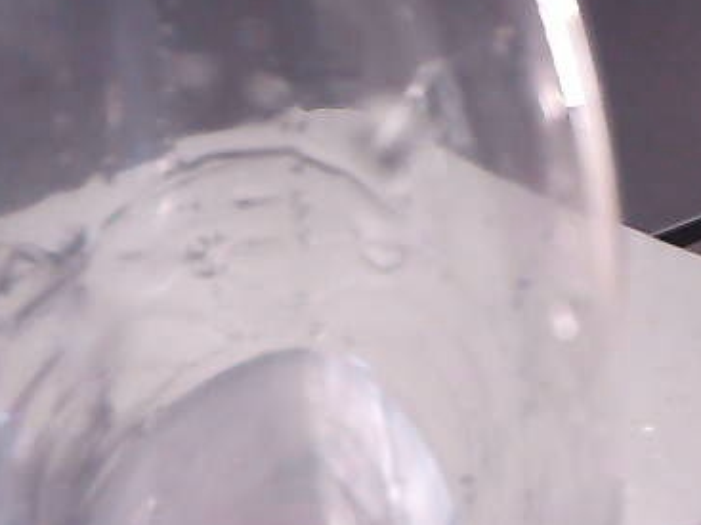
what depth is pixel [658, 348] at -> 31.5 centimeters
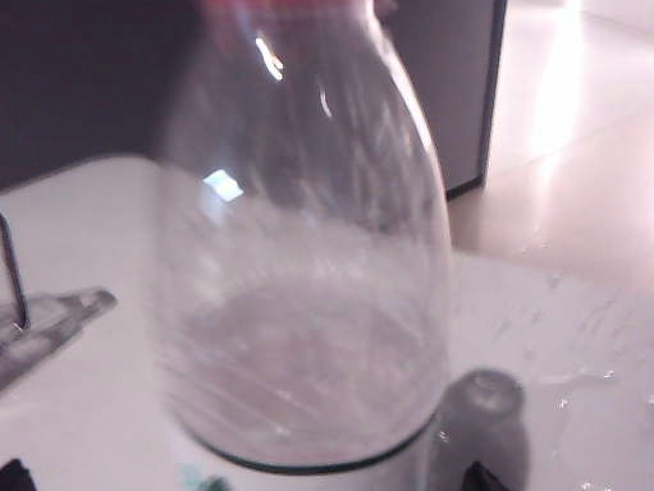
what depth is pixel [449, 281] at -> 40.1 centimeters
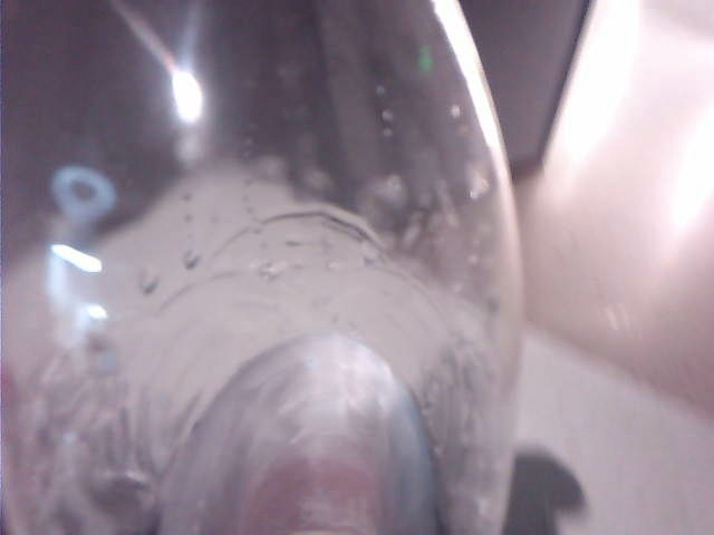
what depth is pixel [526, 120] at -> 213.2 centimeters
